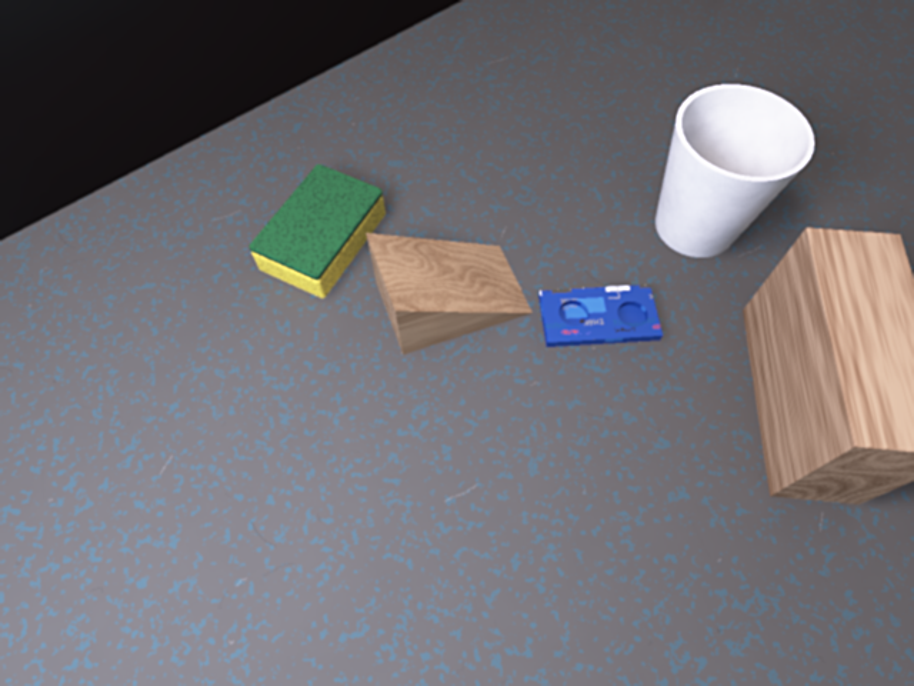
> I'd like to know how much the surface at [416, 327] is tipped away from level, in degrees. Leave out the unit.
90
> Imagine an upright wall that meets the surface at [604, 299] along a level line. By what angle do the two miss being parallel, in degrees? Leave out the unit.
90
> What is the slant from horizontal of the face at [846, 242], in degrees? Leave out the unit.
0
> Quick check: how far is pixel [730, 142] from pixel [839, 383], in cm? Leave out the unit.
22.6
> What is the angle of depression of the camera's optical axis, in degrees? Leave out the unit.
62
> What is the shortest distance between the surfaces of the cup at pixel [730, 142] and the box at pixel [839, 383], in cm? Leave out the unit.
3.9
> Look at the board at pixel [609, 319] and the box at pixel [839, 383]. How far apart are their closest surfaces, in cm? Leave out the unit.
6.4
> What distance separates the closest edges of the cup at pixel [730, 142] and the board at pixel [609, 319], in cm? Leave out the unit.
4.6
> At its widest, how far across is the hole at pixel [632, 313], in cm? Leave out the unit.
2.3
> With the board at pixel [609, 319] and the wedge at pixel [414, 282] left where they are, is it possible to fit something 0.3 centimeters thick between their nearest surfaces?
Yes.
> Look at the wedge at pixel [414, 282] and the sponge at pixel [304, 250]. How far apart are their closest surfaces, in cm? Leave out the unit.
2.8
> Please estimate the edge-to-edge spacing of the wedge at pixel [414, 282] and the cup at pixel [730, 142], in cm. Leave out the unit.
12.6
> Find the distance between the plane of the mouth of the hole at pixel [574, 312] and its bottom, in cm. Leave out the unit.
0.6
